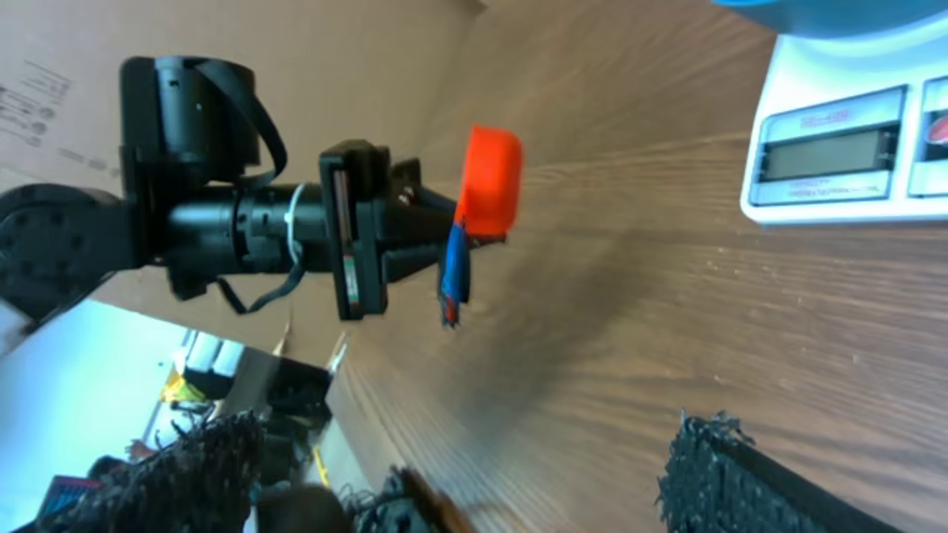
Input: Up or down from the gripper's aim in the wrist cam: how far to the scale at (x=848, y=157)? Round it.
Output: 2 cm up
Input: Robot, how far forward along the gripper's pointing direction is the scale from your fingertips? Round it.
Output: ~17 cm
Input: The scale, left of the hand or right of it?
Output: right
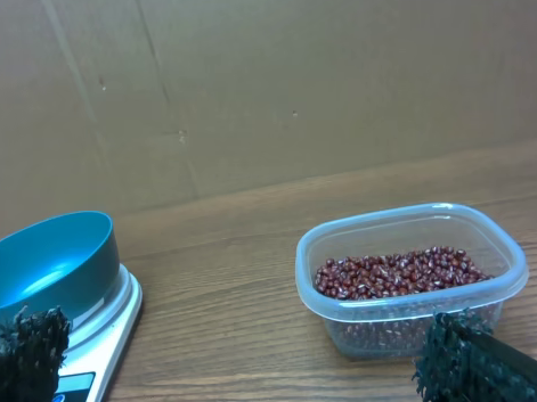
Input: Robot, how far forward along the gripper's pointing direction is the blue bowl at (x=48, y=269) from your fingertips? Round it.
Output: ~29 cm
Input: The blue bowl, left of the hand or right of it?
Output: left
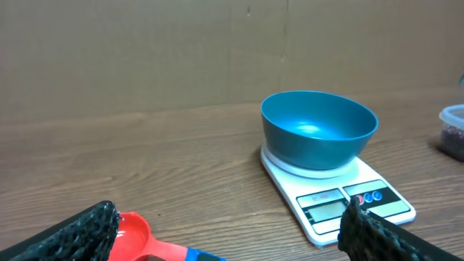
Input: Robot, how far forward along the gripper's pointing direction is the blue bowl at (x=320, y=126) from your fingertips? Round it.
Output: ~31 cm
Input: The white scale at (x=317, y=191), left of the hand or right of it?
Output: right
